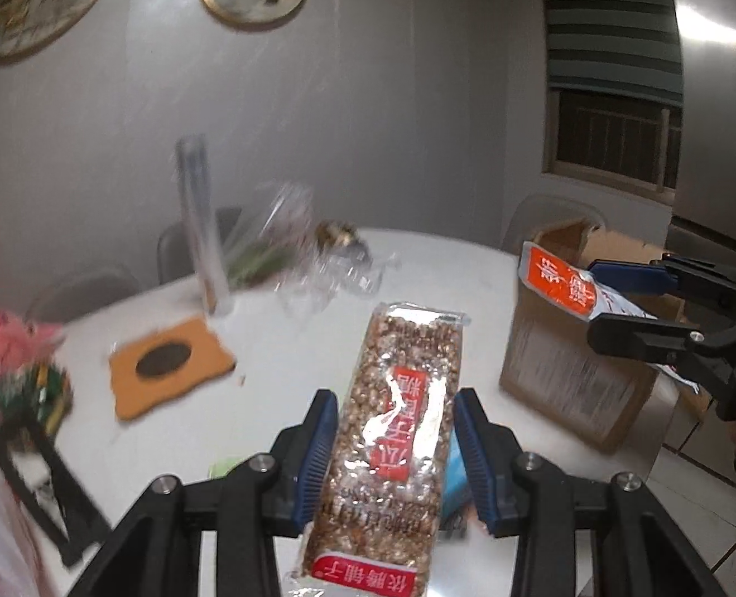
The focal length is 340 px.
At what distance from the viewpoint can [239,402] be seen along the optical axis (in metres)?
0.363

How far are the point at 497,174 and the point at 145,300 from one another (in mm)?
1986

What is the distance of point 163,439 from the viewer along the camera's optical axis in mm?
308

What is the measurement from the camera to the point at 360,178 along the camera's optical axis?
4.511 ft

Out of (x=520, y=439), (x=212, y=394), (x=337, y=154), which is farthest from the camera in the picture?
(x=337, y=154)

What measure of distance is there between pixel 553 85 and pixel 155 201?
2065 millimetres

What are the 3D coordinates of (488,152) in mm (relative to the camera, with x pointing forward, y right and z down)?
(1797, 696, -871)

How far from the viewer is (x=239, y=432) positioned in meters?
0.325

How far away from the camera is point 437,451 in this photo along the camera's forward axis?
0.108m

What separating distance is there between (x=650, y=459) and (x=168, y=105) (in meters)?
1.349

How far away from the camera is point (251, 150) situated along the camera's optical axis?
3.487 ft

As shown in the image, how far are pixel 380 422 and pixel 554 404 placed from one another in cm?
25.8

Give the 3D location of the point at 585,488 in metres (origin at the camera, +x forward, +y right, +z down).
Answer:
(0.065, 0.056, 0.050)

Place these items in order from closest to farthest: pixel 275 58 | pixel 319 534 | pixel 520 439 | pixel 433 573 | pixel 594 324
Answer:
pixel 319 534, pixel 594 324, pixel 433 573, pixel 520 439, pixel 275 58

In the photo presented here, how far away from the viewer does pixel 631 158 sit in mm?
1370

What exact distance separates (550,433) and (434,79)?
161.8 cm

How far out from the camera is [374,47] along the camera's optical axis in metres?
1.144

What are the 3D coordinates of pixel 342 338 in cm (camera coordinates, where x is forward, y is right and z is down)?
(47.2, -3.5, 5.6)

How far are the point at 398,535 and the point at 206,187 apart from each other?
1.703ft

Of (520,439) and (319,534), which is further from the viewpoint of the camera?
(520,439)

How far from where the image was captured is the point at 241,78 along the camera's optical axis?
3.046ft

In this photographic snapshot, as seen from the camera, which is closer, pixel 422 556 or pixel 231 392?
pixel 422 556
